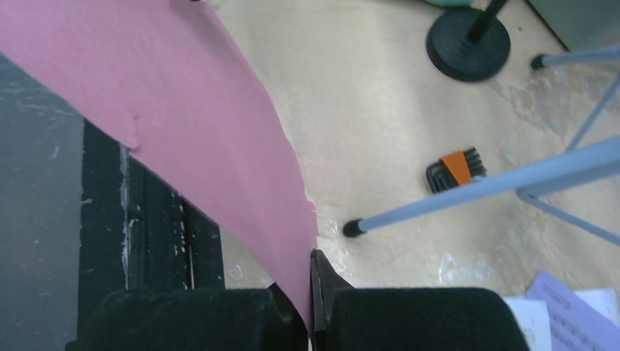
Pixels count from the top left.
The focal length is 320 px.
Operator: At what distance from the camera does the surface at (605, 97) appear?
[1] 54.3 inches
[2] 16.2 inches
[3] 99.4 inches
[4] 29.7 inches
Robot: 2
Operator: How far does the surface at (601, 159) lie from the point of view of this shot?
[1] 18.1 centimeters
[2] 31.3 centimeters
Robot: 1
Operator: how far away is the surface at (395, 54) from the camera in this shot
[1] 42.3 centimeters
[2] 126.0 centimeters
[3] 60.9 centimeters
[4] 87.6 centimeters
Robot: 1
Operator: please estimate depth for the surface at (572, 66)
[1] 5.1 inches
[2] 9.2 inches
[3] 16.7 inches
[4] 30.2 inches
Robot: 3
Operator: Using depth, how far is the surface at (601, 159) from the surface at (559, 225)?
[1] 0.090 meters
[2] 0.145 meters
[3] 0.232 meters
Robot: 3
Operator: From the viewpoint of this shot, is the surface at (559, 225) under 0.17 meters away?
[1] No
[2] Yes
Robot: 1
